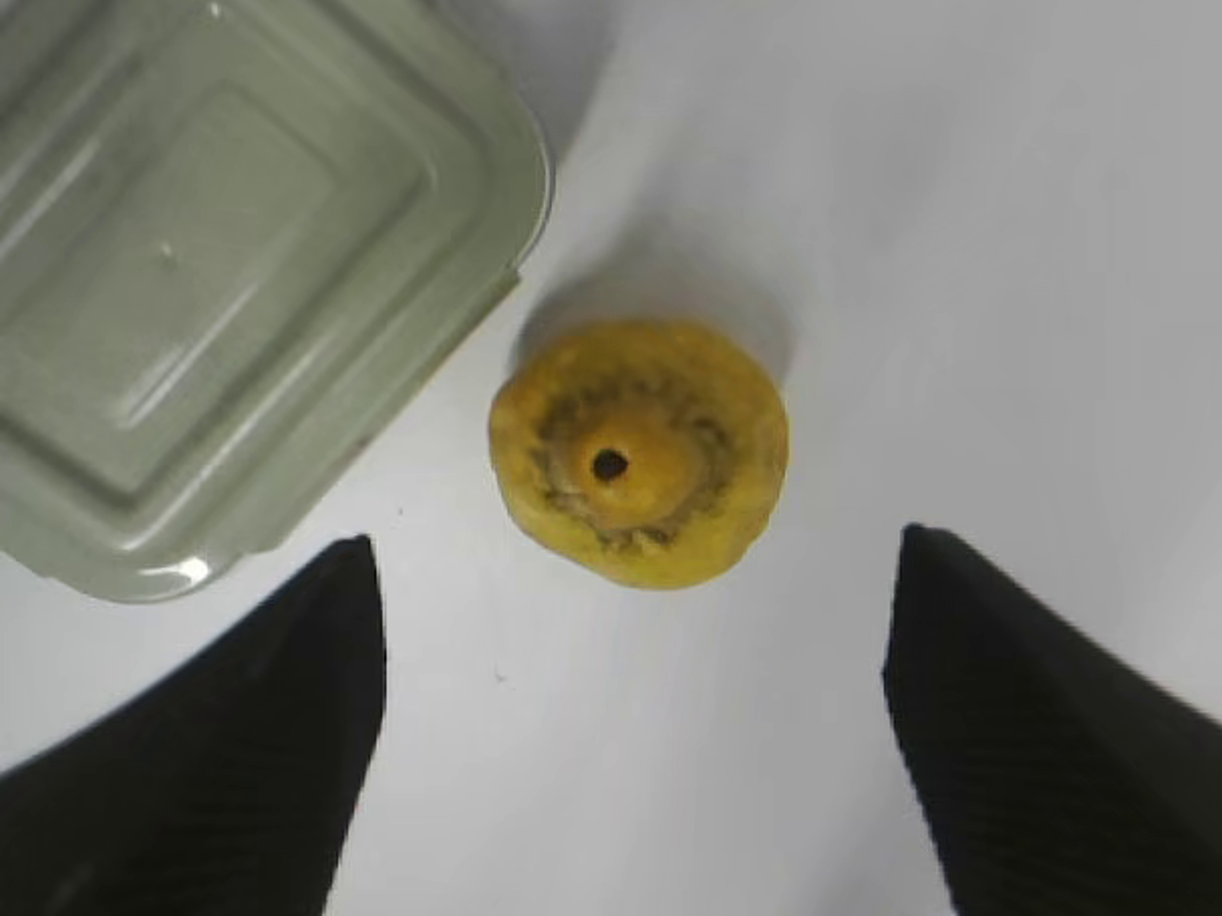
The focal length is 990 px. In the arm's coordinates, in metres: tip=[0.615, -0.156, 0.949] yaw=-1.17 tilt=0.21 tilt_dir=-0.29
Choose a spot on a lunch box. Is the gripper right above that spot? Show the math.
Lunch box: pixel (224, 254)
Spot straight below the gripper: (574, 406)
Error right in the image ≈ -0.068 m
Error up in the image ≈ 0.031 m
Image right, in the arm's axes = (cos(yaw), sin(yaw)) = (cos(-1.17), sin(-1.17)) = (0.390, -0.921)
Image up, in the arm's axes = (-sin(yaw), cos(yaw)) = (0.921, 0.390)
Move = error right × image right + error up × image up = -0.068 × (0.390, -0.921) + 0.031 × (0.921, 0.390) = (0.002, 0.075) m
New position = tip + move = (0.615, -0.156) + (0.002, 0.075) = (0.617, -0.081) m
Distance to move = √(0.002² + 0.075²) = 0.075 m
Lined up (within 0.02 m)? 0.075 ≥ 0.02, so no
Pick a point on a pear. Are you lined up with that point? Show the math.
Pear: pixel (639, 453)
Spot straight below the gripper: (574, 406)
Error right in the image ≈ 0.010 m
Error up in the image ≈ -0.004 m
Image right, in the arm's axes = (cos(yaw), sin(yaw)) = (cos(-1.17), sin(-1.17)) = (0.390, -0.921)
Image up, in the arm's axes = (-sin(yaw), cos(yaw)) = (0.921, 0.390)
Move = error right × image right + error up × image up = 0.010 × (0.390, -0.921) + (-0.004) × (0.921, 0.390) = (0.000, -0.011) m
New position = tip + move = (0.615, -0.156) + (0.000, -0.011) = (0.615, -0.167) m
Distance to move = √(0.000² + (-0.011)²) = 0.011 m
Lined up (within 0.02 m)? 0.011 < 0.02, so yes
